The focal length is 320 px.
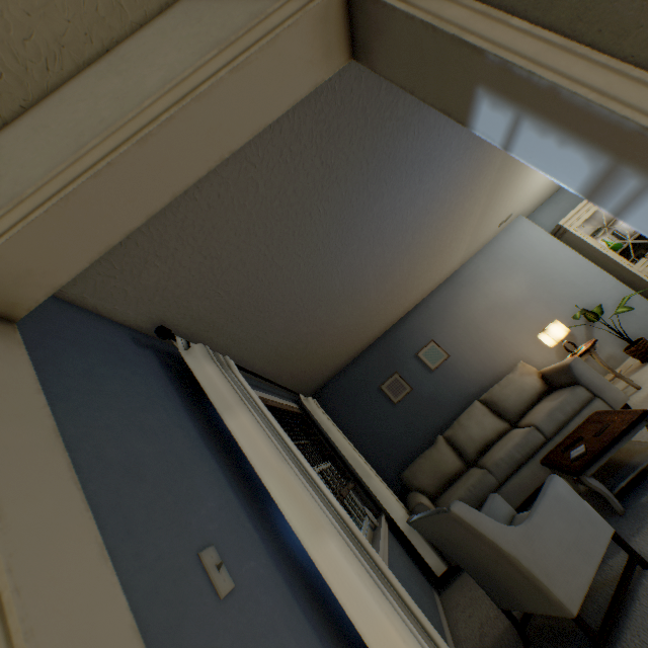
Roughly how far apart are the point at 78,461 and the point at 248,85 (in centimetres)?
99

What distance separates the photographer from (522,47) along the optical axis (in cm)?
57

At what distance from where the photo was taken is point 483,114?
0.67 m

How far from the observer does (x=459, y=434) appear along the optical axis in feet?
13.2

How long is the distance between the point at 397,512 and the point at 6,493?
356 cm

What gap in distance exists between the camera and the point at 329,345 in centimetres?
379

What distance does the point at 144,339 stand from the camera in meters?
1.63

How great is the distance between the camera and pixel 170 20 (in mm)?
849

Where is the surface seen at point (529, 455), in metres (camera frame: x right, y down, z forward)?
(2.08, 1.33, 3.29)

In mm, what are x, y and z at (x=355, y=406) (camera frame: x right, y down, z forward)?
(468, 1212, 4758)

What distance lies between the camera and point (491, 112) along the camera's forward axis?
656 mm

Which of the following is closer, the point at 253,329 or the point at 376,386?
the point at 253,329

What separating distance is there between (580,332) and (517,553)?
4003 millimetres

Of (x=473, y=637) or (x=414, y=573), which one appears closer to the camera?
(x=473, y=637)

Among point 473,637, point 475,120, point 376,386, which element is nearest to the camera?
point 475,120

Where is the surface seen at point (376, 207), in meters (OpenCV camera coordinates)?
(0.36, -0.82, 2.26)

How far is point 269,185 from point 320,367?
2909 mm

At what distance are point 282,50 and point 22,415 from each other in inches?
37.4

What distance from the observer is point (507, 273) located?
4.97 m

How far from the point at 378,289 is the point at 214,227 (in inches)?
89.2

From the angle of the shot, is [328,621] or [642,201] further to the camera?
[328,621]

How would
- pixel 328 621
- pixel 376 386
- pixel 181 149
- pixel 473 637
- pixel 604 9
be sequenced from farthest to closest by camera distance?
pixel 376 386
pixel 473 637
pixel 328 621
pixel 181 149
pixel 604 9

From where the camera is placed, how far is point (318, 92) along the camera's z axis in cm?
134
